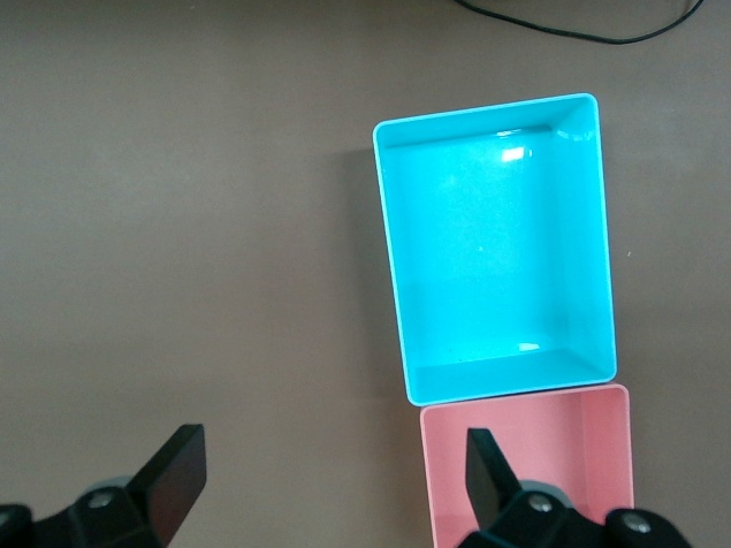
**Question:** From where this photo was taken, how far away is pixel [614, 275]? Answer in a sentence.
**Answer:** Its depth is about 58.5 centimeters.

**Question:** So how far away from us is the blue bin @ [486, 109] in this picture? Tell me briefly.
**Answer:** 47.0 centimeters or so.

